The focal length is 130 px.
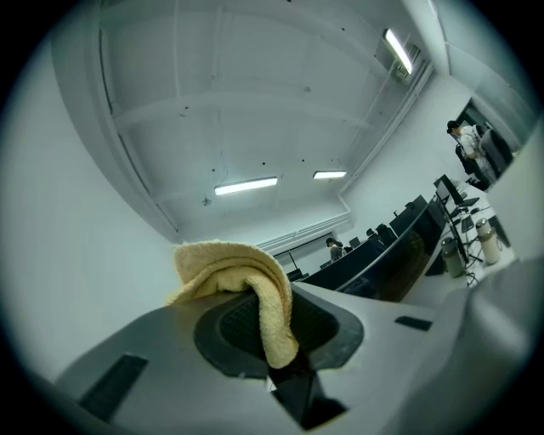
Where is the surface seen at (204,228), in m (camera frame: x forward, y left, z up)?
(3.206, 1.870, -0.286)

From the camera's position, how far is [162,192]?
6.989 ft

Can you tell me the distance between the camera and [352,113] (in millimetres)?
2268

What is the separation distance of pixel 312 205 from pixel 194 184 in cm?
348.2

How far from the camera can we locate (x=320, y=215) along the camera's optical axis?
407.3 cm

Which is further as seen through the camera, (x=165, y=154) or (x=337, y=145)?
(x=337, y=145)

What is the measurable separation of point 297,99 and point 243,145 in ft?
4.275

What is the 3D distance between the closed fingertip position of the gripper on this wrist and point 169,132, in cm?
249.8

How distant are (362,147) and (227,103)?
12.836ft

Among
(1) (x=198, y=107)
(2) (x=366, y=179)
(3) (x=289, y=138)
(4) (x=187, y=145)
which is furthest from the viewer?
(2) (x=366, y=179)

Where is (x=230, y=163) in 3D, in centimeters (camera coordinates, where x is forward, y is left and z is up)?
(242.1, 87.3, 110.4)

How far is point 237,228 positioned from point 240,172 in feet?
4.964

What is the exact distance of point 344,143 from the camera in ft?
9.975

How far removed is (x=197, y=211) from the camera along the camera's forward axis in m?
2.998

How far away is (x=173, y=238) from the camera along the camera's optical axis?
271.4 centimetres

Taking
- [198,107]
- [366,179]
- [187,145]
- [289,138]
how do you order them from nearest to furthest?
[198,107] → [187,145] → [289,138] → [366,179]

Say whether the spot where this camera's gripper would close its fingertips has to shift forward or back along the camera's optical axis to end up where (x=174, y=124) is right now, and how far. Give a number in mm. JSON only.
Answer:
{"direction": "forward", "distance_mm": 1270}

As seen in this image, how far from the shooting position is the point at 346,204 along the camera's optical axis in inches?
171.77

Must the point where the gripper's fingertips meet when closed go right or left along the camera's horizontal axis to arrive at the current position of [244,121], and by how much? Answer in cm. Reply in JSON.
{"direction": "left", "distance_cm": 50.2}

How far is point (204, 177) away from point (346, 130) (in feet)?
11.941

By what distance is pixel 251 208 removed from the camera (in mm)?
3721

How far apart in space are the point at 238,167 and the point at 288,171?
1.322 meters

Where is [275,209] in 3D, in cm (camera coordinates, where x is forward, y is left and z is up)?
(386.3, -6.6, 24.9)

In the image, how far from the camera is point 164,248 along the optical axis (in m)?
1.888

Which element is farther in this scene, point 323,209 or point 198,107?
point 323,209

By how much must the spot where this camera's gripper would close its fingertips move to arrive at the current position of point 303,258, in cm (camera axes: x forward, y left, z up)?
(362.4, -91.1, -120.1)

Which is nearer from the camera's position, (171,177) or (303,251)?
(171,177)
